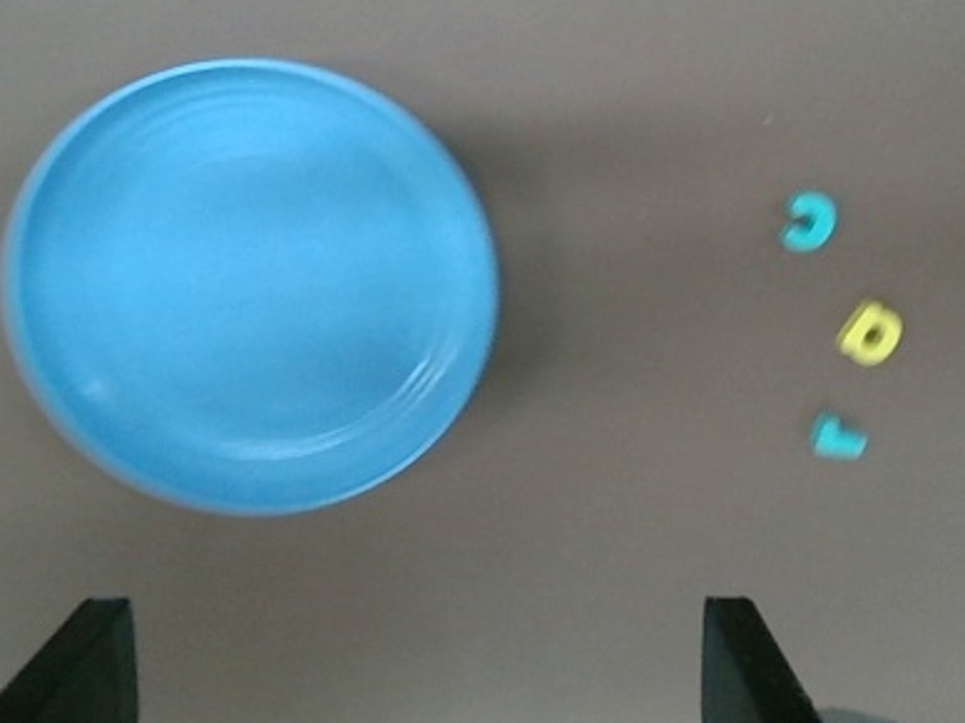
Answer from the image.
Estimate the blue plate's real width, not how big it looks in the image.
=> 198 millimeters
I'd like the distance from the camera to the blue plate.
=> 415 millimeters
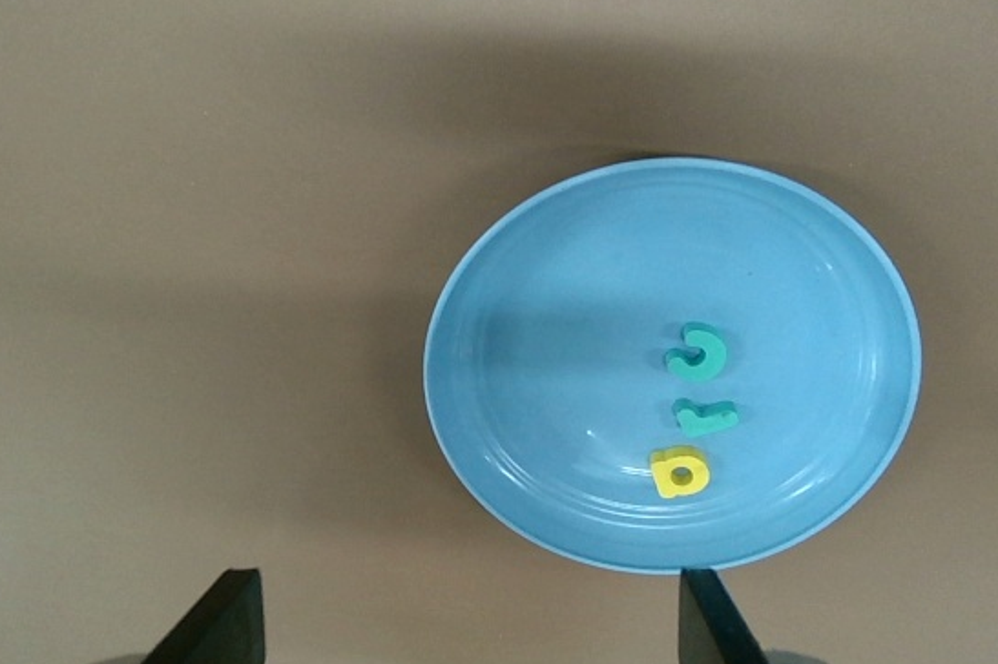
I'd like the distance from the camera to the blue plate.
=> 314 millimeters
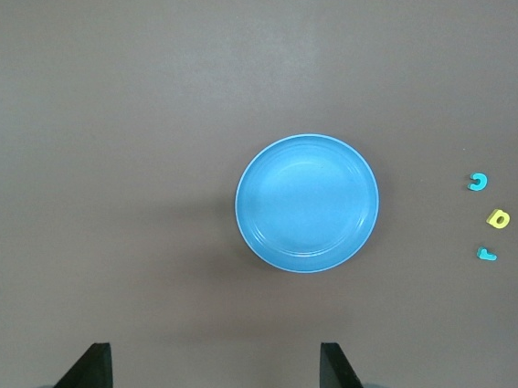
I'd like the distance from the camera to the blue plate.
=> 508 millimeters
